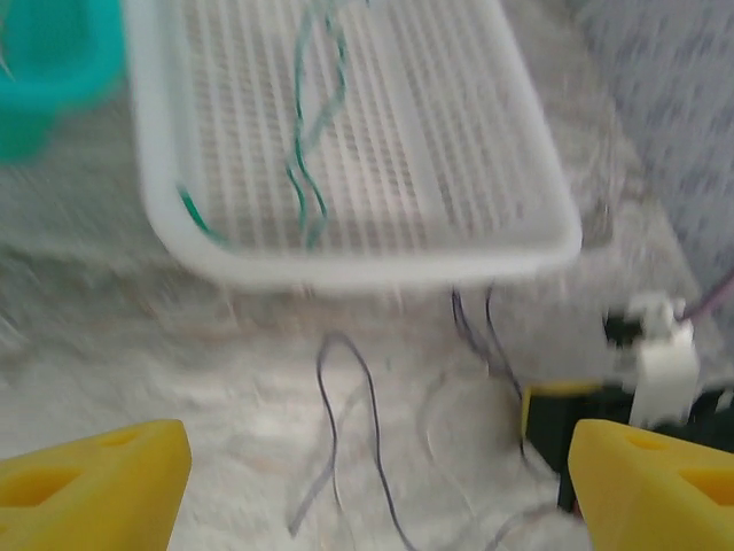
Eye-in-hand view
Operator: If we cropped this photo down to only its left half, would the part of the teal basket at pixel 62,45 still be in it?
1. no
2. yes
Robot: 2.
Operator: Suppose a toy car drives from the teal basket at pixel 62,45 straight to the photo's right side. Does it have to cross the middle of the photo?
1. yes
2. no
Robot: 1.
